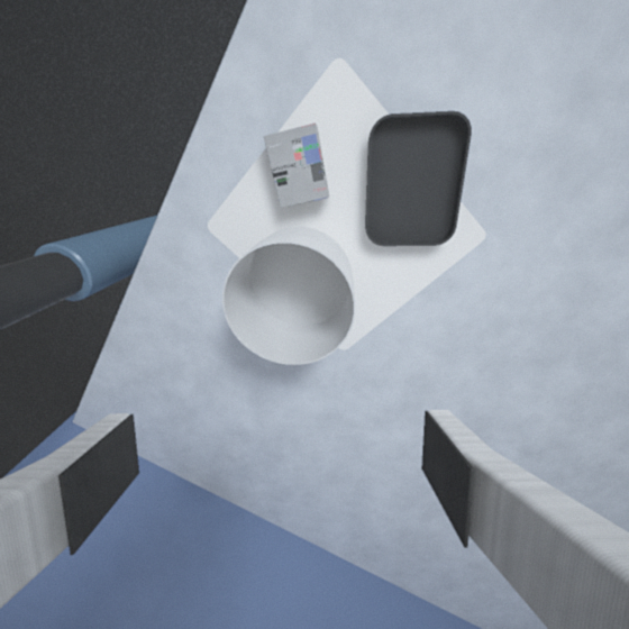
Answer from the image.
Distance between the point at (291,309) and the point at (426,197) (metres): 0.240 meters
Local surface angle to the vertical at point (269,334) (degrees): 1°
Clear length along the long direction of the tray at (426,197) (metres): 0.142 meters
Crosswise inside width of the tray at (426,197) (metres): 0.107 meters
